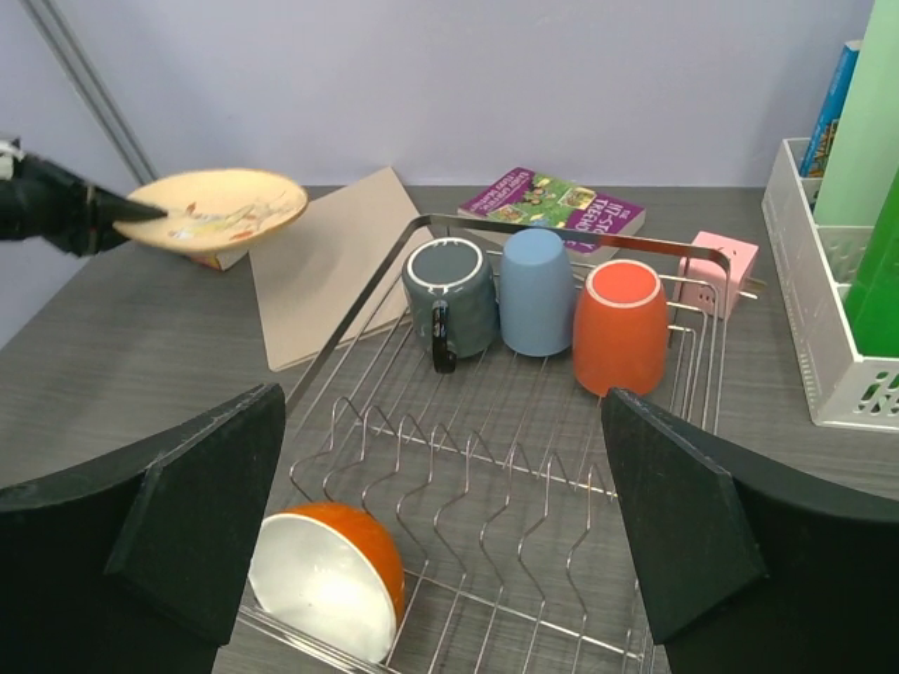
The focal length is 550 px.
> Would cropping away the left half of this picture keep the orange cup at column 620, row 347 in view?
yes
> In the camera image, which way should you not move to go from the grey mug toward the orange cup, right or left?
left
